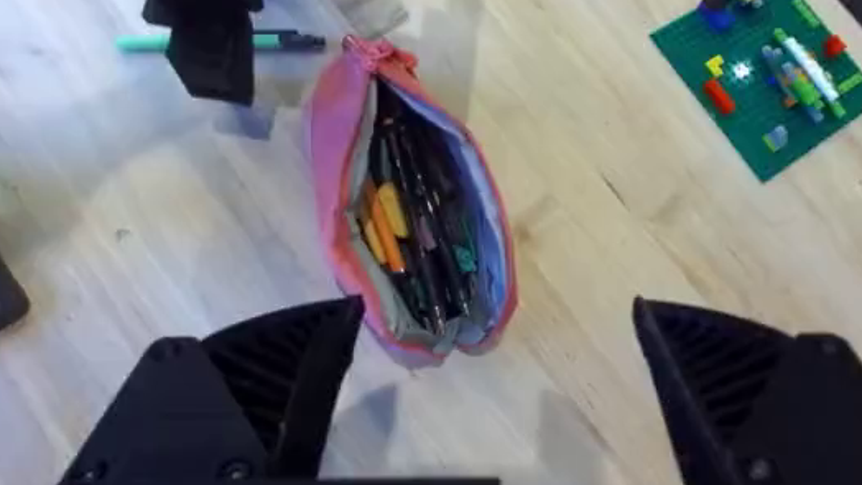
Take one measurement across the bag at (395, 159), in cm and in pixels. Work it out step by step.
Physical size ≈ 20.4 cm
Edges: (363, 37), (448, 352)
Size in pixels = √((448 - 363)² + (352 - 37)²) = 326 px
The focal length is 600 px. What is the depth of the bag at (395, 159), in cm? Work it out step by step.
Distance = focal length × physical size / size in pixels = 600 × 20.4 / 326 = 37.5 cm
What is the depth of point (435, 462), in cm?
40.4
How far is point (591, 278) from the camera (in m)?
0.455
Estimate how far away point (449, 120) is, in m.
0.353
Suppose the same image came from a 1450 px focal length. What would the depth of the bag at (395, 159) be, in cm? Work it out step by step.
Distance = focal length × physical size / size in pixels = 1450 × 20.4 / 326 = 90.7 cm
